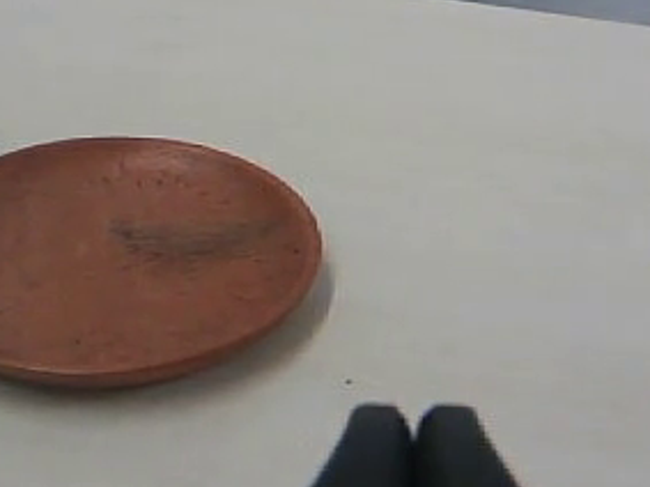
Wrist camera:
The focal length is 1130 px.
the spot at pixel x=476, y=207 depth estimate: 19 in
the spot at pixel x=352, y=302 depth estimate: 17 in
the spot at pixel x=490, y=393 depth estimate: 15 in
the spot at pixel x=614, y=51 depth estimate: 25 in
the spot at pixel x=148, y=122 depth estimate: 21 in
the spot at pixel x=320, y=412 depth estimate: 15 in
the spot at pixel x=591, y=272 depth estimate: 18 in
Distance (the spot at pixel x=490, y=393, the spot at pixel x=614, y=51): 12 in
